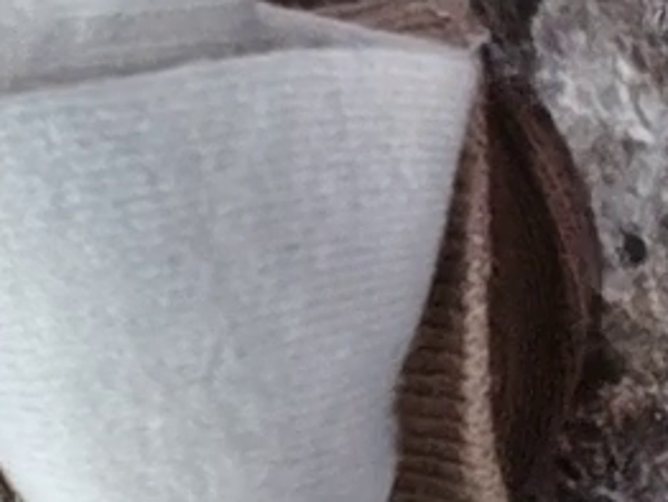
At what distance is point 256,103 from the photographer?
0.200 feet

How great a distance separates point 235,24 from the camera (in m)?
0.064

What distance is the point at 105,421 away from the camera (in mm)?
60

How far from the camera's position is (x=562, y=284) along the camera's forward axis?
83 millimetres

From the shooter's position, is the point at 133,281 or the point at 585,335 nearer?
the point at 133,281

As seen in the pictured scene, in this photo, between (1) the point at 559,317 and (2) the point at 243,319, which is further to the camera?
(1) the point at 559,317

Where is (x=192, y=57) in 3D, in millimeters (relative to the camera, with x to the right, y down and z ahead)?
(-10, -14, 62)

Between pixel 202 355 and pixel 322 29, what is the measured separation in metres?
0.027

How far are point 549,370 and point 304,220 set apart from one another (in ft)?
0.114

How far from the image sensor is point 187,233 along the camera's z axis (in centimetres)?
6.0

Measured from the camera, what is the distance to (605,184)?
7.8 centimetres

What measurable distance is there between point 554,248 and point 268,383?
0.033 m

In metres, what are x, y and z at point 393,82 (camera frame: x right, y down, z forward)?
(0.005, -0.013, 0.067)

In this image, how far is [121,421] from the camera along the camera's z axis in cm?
6.0

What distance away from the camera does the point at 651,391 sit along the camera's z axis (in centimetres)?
8.3

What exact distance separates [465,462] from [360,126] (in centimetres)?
3.6

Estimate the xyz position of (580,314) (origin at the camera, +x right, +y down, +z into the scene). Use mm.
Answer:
(24, 6, 83)

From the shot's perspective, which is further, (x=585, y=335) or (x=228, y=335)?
(x=585, y=335)

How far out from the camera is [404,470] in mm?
83

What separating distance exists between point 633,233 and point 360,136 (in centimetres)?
3.0
